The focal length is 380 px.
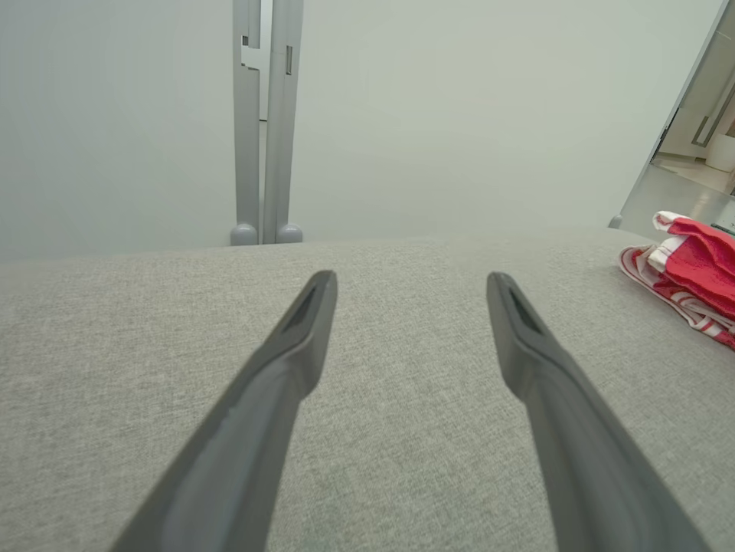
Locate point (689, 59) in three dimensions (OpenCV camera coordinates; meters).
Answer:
(0.712, -0.480, 0.726)

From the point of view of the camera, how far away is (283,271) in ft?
0.933

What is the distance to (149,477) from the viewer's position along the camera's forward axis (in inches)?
5.70

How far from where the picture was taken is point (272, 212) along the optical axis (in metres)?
0.606

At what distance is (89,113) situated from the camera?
450 millimetres

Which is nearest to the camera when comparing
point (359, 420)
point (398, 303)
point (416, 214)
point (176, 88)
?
point (359, 420)

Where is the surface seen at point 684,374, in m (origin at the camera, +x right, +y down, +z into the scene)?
(0.222, 0.070, 0.240)

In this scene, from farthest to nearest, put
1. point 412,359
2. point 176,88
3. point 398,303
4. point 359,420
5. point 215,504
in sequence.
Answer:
point 176,88 > point 398,303 > point 412,359 > point 359,420 > point 215,504

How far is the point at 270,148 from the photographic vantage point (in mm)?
549

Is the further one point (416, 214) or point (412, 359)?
point (416, 214)

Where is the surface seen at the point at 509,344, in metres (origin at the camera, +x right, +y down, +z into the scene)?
(0.033, 0.016, 0.083)

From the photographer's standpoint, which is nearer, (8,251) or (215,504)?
(215,504)

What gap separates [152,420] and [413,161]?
569 mm

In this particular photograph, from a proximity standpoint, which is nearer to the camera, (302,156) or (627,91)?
(302,156)

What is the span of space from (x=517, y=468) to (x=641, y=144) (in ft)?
3.169

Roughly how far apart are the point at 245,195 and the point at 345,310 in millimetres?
399

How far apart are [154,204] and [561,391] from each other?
1.922 ft

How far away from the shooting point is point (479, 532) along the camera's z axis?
0.465ft

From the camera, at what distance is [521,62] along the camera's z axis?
60.5 cm

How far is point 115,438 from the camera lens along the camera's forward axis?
0.155 metres

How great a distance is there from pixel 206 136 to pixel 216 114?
0.033 meters

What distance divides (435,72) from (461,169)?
182mm

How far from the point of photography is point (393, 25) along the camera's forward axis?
0.509 m
